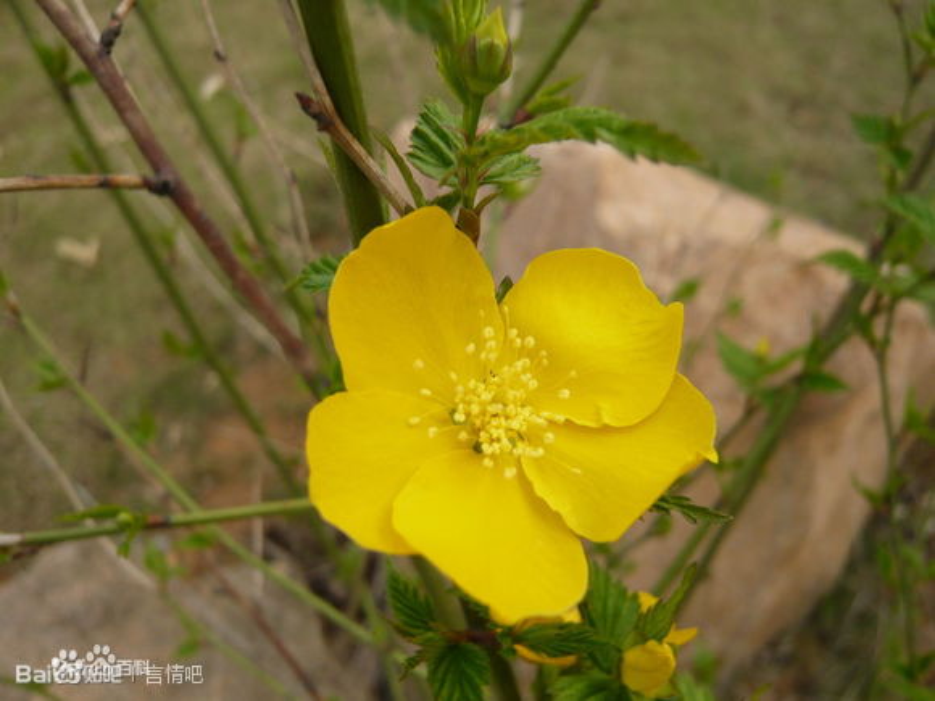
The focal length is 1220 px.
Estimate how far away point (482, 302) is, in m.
0.13
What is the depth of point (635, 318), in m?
0.13
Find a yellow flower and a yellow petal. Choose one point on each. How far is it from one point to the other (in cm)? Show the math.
Yellow flower: at (500, 411), depth ≈ 13.7 cm
Yellow petal: at (623, 463), depth ≈ 13.0 cm
Difference across the image ≈ 1.4 cm
Depth difference = 13.7 - 13.0 = 0.7 cm
Distance = √(difference across the image² + depth difference²) = √(1.4² + 0.7²) = 1.6 cm
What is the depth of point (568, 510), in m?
0.13
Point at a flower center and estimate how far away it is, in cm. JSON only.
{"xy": [498, 402], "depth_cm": 13.9}
